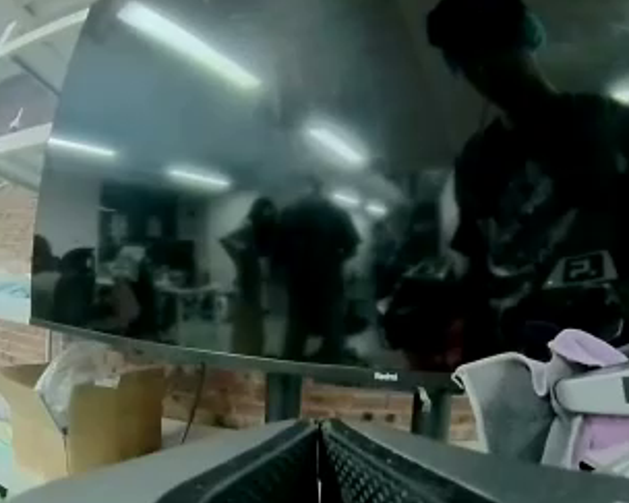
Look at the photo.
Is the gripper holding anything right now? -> No, nothing visible
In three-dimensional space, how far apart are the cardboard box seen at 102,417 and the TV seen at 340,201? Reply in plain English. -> Around 72.6 centimetres, point to point.
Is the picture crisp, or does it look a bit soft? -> It looks rather soft and blurry, with little fine detail.
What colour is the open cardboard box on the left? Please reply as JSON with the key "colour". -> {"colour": "brown"}
